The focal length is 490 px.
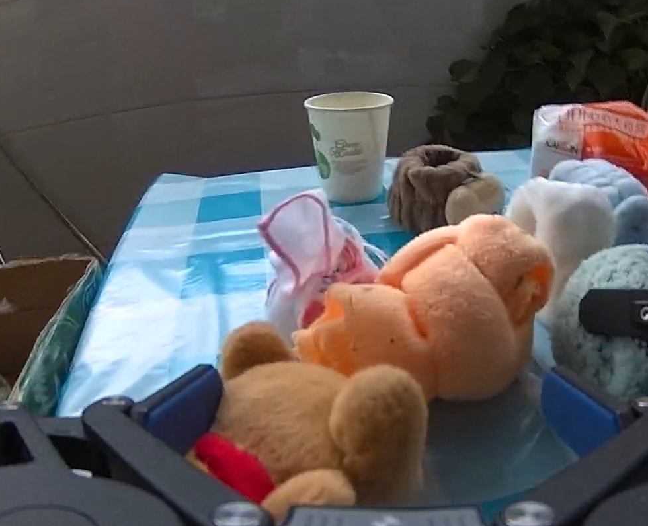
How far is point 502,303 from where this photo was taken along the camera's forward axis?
7.26 inches

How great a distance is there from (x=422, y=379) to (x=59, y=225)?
3.537 ft

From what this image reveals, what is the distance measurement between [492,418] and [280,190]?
30.0cm

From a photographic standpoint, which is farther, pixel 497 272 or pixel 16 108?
pixel 16 108

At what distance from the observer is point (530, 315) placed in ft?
0.653

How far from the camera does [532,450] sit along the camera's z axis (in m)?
0.170

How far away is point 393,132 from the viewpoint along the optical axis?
999 mm

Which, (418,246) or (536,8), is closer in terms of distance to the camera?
(418,246)

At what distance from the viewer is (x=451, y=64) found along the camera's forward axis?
0.935 m

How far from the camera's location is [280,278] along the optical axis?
20.9 centimetres

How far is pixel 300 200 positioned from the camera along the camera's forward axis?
0.181 m

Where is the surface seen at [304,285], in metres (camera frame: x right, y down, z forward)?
(-0.008, 0.009, 0.197)

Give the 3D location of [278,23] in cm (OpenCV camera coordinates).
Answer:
(-10.0, -46.7, 88.9)

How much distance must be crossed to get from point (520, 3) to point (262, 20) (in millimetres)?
524

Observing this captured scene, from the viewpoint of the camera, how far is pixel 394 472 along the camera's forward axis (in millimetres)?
117

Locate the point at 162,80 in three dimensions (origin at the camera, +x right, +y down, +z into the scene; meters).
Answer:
(-0.335, -0.365, 0.924)

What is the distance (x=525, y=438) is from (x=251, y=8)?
3.041ft

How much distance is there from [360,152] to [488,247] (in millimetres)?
209

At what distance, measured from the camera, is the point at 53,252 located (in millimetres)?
1047

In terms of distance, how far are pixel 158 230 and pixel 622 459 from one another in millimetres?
369

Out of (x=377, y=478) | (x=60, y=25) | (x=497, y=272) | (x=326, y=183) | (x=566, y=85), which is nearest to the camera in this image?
(x=377, y=478)

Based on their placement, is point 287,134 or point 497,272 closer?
point 497,272

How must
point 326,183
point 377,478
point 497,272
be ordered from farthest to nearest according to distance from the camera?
point 326,183, point 497,272, point 377,478
